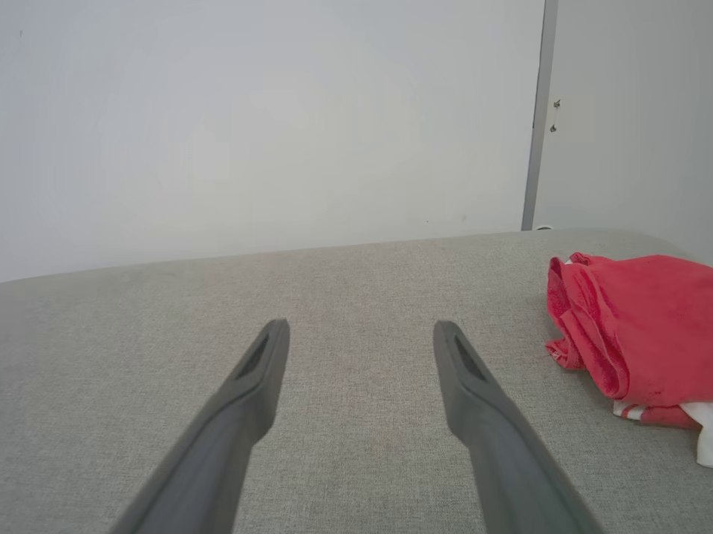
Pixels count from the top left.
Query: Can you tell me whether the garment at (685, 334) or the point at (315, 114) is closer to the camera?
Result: garment at (685, 334)
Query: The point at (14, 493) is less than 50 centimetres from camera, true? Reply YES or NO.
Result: YES.
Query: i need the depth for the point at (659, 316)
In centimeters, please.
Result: 24.4
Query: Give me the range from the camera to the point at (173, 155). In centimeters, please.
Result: 62.8
